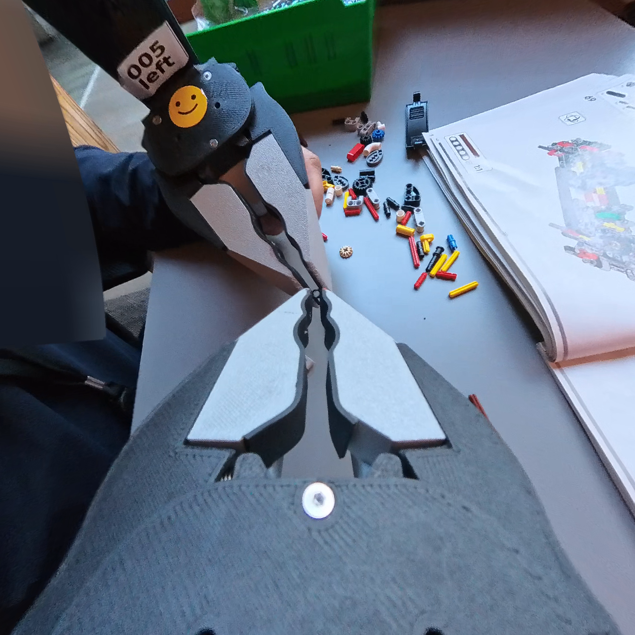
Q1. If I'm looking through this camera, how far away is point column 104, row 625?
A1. 1.4 in.

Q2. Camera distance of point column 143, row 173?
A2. It's about 10.8 in away.

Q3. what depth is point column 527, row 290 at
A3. 7.3 in.

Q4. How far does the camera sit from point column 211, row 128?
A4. The camera is 6.2 in from point column 211, row 128.

